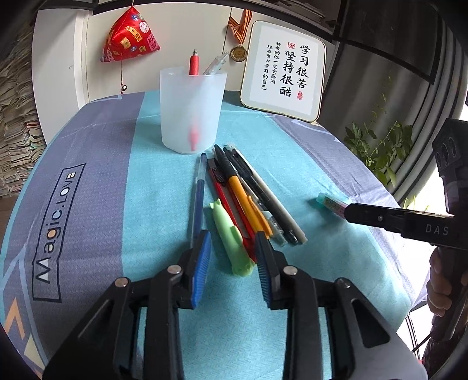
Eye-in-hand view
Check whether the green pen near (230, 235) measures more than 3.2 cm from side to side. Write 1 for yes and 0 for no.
0
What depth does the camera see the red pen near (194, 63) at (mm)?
Around 180 mm.
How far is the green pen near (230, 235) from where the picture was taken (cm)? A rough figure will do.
Around 13 cm.
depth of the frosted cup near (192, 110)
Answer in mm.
Around 170 mm.
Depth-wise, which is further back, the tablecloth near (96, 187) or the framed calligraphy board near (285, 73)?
The framed calligraphy board.
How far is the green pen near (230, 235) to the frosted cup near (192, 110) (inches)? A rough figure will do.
Around 5 in.
